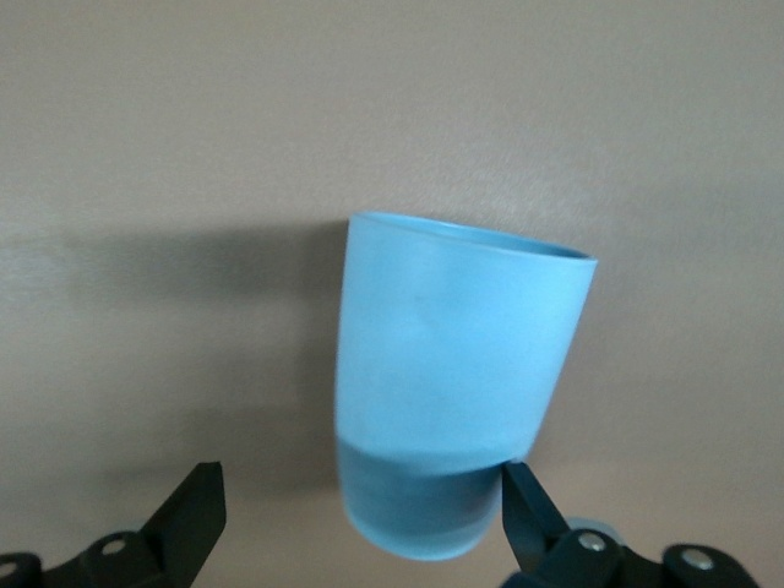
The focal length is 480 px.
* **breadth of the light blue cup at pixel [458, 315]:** 72 mm.
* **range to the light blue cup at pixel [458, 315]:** 135 mm.
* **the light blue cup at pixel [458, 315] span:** 119 mm.
